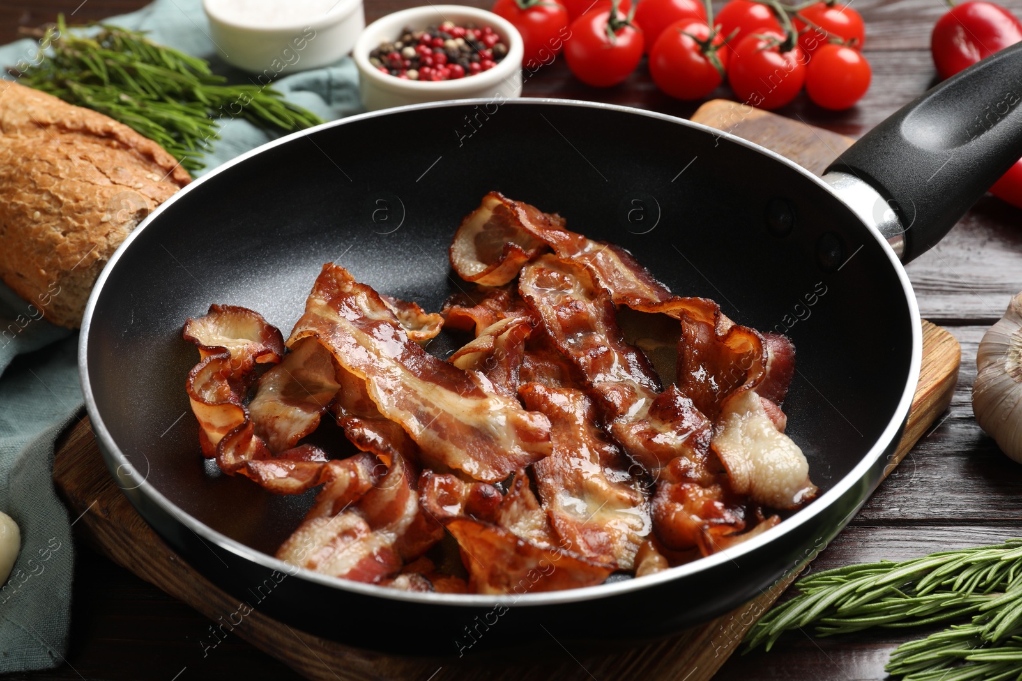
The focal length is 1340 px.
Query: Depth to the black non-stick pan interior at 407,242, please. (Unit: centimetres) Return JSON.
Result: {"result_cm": 48.4}
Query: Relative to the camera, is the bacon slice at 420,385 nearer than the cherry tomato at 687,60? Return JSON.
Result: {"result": true}
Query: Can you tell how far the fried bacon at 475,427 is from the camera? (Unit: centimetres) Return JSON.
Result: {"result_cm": 39.0}
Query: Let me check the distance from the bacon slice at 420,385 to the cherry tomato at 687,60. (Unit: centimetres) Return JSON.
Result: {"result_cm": 23.7}
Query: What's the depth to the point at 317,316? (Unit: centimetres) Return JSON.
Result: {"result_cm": 41.8}
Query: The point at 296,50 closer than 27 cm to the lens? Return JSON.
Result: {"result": false}
